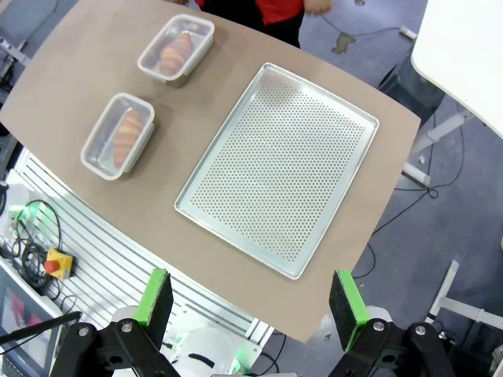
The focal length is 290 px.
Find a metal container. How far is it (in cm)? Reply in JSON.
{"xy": [266, 188], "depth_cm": 60.4}
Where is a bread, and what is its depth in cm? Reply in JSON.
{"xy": [130, 129], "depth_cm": 59.8}
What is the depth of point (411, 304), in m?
1.390
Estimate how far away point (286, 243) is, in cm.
58.5
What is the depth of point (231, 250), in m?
0.591
